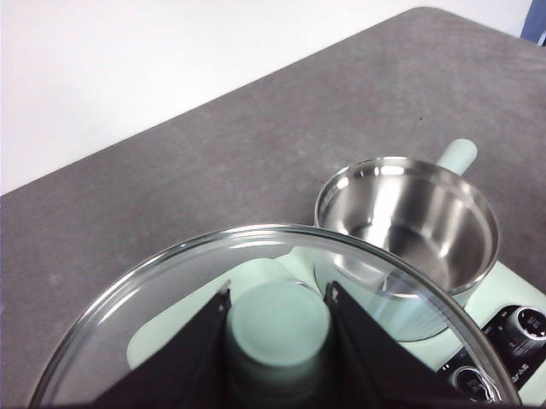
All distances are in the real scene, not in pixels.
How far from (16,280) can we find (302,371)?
52.6 cm

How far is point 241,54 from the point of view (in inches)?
27.63

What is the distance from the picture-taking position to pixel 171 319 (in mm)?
114

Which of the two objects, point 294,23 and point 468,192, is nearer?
point 468,192

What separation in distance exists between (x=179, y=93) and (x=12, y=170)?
281 mm

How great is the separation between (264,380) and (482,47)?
901 mm

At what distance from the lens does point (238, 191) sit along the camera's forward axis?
1.857ft

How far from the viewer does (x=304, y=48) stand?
2.578 ft

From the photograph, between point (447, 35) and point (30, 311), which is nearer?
point (30, 311)

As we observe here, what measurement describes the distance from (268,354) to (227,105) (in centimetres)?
66.7

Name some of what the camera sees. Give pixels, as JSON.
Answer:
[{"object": "round glass lid", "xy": [274, 324]}]

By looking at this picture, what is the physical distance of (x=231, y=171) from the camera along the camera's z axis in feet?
1.947

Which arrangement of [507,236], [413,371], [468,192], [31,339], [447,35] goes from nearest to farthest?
[413,371] < [468,192] < [31,339] < [507,236] < [447,35]

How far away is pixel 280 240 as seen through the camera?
0.176m

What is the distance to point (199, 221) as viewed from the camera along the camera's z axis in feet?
1.750

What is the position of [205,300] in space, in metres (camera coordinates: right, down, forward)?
(-0.031, 0.040, 0.164)

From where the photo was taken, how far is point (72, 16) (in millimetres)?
506

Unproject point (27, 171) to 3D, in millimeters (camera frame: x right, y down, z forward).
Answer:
(-381, -50, 590)
